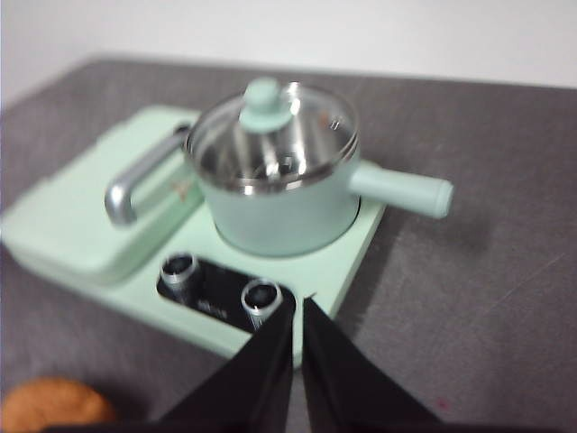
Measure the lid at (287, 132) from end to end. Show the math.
Actual size: about 15.3 cm
Edge pixels: (187, 143), (356, 125)
Size in pixels = sqrt((356 - 187)^2 + (143 - 125)^2) = 170 px
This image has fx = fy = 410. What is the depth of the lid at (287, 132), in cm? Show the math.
Distance from the camera = focal length * actual size / size in pixels = 410 * 15.3 / 170 = 36.9 cm
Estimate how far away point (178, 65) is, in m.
0.877
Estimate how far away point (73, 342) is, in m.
0.404
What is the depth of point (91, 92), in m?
0.834
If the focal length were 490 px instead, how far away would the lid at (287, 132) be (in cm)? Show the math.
Distance from the camera = focal length * actual size / size in pixels = 490 * 15.3 / 170 = 44.1 cm
